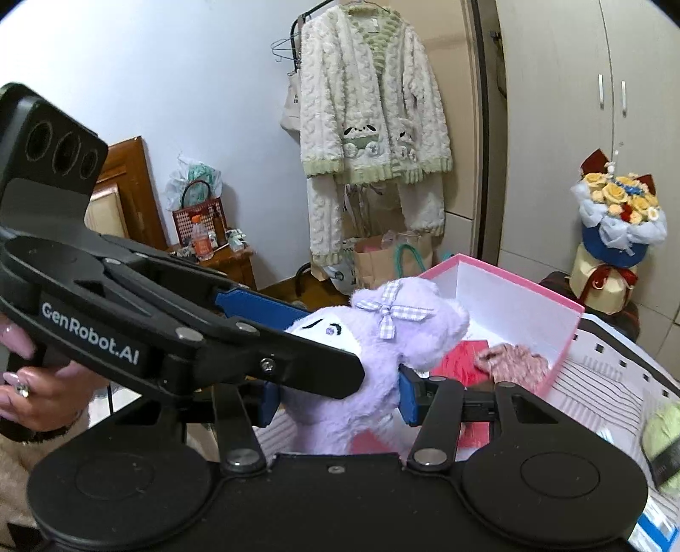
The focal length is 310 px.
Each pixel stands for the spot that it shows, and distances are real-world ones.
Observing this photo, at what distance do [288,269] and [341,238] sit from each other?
27.82 inches

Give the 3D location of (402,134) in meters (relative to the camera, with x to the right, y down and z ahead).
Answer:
(0.232, -0.563, 0.991)

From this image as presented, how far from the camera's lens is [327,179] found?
1003 millimetres

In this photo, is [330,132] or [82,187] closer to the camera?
[82,187]

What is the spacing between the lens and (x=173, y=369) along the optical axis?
0.227 feet

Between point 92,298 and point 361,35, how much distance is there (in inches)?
43.90

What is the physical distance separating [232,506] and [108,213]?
137.9 cm

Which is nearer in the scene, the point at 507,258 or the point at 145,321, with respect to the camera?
the point at 145,321

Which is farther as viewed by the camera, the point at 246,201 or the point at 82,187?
the point at 246,201

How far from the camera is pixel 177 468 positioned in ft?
0.161

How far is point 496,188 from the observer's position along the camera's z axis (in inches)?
41.29

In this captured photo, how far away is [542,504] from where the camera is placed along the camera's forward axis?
0.115ft

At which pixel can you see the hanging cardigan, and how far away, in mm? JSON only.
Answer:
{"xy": [365, 107], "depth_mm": 877}

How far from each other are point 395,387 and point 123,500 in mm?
107

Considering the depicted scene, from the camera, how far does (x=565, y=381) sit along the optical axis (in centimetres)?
34.6

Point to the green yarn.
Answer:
[663, 433]

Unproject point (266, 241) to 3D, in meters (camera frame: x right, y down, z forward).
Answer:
(-0.366, -0.284, 1.627)

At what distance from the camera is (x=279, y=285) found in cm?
179.1

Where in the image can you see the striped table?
[630, 378]

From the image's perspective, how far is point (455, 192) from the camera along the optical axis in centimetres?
119.0
